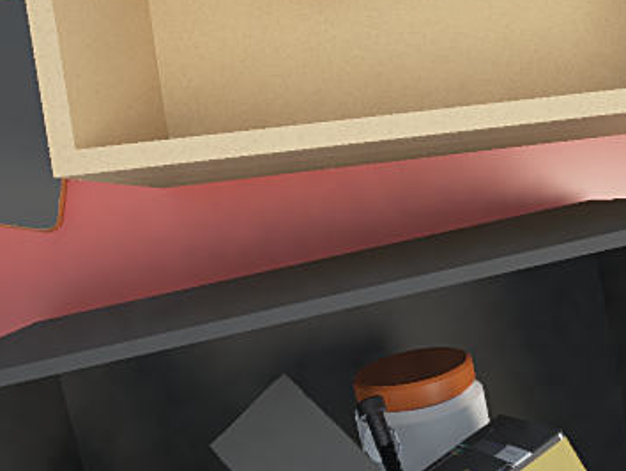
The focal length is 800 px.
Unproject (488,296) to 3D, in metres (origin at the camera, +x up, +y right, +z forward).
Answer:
(-0.042, 0.120, 0.536)

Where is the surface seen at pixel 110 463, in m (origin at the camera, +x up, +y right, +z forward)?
(-0.151, -0.133, 0.540)

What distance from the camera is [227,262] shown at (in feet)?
1.764

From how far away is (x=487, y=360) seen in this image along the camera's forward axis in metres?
0.537

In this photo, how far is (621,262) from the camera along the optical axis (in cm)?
48.9

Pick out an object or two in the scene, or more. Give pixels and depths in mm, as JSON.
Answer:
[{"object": "phone", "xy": [2, 124], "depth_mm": 526}]

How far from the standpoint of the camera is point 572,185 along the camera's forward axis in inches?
21.09

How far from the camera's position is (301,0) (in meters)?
0.528

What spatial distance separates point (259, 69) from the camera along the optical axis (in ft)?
1.738

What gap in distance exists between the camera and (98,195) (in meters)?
0.536

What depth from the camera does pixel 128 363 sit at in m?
0.537
